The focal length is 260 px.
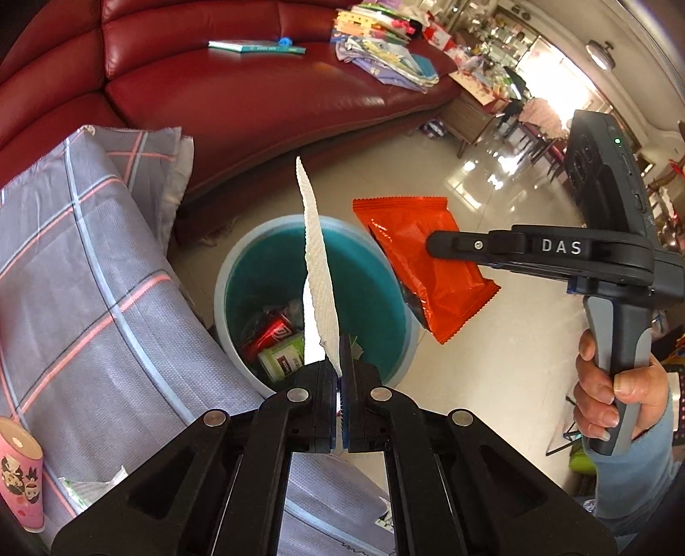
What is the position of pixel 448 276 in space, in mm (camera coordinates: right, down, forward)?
(76, -1, 164)

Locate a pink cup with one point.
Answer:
(21,475)

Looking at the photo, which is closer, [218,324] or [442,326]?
[442,326]

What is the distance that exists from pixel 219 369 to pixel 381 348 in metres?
0.231

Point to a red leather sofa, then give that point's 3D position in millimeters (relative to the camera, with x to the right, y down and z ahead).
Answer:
(256, 94), at (-172, -405, 459)

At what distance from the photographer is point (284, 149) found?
21.35 inches

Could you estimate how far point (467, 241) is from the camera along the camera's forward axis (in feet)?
0.477

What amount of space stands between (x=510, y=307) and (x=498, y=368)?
0.339m

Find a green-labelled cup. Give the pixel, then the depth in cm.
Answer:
(280, 362), 36.0 cm

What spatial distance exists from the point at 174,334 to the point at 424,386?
2.480ft

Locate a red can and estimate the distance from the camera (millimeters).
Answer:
(271, 333), 402 millimeters

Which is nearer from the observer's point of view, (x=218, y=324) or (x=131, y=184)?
(x=218, y=324)

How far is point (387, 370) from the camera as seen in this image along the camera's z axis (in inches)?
11.21

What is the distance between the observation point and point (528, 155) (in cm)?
269.3

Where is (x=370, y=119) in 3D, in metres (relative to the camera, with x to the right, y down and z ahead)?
(0.112, -0.490, 0.704)

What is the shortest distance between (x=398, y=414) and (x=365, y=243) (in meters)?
0.282

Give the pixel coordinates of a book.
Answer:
(256, 48)

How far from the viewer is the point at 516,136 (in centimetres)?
271.2

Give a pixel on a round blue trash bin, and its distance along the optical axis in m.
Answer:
(222,282), 0.242 m

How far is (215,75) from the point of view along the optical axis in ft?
1.466

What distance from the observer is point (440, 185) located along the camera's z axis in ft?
4.235

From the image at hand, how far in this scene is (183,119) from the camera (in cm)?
36.2

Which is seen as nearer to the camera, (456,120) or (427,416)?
(427,416)
